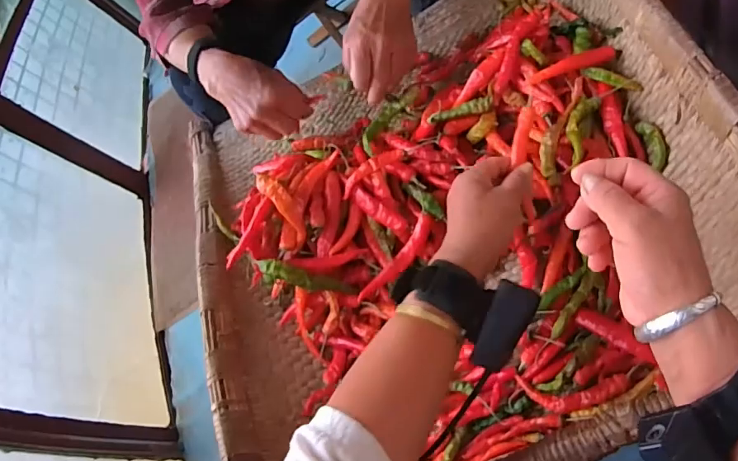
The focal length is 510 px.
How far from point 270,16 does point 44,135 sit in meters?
0.784

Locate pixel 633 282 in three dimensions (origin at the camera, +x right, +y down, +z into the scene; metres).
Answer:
(0.143, 0.029, 0.249)

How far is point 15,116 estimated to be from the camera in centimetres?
109.2

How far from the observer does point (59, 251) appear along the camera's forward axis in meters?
1.072

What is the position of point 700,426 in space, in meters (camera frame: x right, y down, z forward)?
(0.164, 0.102, 0.204)

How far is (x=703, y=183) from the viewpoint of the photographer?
373 mm

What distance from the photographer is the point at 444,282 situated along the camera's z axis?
36.6cm

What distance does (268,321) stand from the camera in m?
0.572

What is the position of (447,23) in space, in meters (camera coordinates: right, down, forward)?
(0.094, -0.272, 0.623)

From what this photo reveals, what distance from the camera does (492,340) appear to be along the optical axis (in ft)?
1.177

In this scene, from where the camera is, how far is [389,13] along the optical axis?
1.755ft

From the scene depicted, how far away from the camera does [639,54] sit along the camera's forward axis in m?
0.436

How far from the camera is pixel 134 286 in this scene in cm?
124.7
